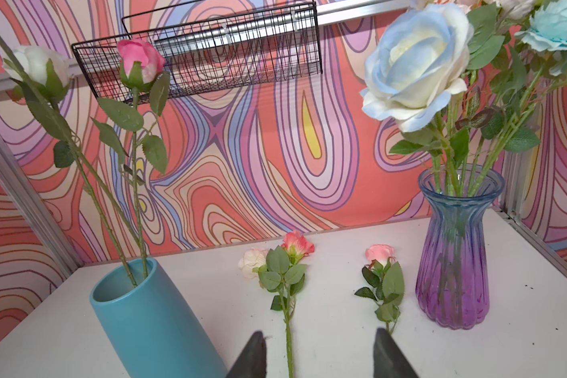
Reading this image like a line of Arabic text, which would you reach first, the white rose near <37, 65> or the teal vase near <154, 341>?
the teal vase

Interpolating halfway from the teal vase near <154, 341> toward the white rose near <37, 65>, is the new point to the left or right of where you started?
left

